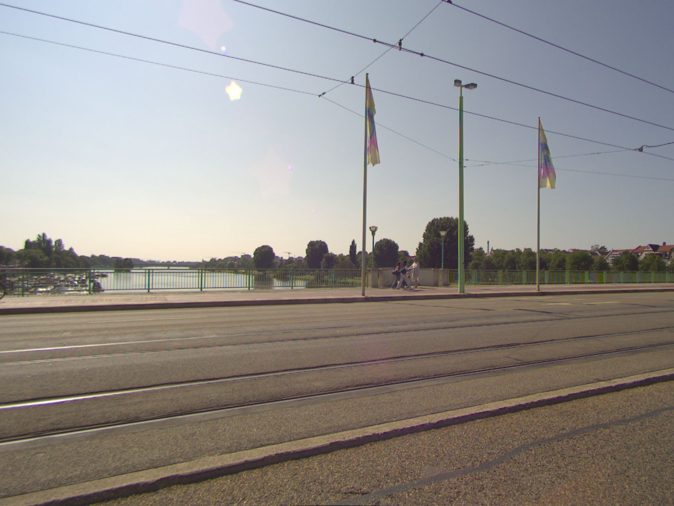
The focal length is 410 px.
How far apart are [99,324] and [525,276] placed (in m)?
29.0

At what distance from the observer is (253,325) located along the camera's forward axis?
8.75 m

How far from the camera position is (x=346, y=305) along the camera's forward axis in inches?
568

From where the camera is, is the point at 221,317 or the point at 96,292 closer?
the point at 221,317

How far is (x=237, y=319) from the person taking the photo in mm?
10599

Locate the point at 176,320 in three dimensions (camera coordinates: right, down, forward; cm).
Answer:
(-398, 160, 1029)

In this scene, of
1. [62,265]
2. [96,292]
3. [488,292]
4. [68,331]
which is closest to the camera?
[68,331]

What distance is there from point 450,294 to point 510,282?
9.53 m

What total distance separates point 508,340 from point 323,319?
4.08 metres

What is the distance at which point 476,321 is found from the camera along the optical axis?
9.53m

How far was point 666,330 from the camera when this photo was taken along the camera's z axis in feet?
28.5

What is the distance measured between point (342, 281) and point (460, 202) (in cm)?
769

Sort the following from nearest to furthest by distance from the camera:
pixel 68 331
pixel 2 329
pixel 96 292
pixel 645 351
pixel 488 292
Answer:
pixel 645 351
pixel 68 331
pixel 2 329
pixel 96 292
pixel 488 292

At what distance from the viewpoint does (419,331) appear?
814 cm

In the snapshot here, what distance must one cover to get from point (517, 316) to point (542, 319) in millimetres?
769

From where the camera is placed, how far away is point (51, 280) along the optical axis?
17.7 metres

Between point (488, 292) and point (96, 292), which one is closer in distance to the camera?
point (96, 292)

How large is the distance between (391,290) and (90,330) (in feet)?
46.4

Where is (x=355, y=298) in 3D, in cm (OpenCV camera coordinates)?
(81, 188, 1768)

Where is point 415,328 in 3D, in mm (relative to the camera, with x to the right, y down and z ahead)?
(1635, 1521, 8664)

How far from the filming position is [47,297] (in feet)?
47.3

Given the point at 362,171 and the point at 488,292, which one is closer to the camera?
the point at 362,171

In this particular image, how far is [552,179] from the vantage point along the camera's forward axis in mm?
24141
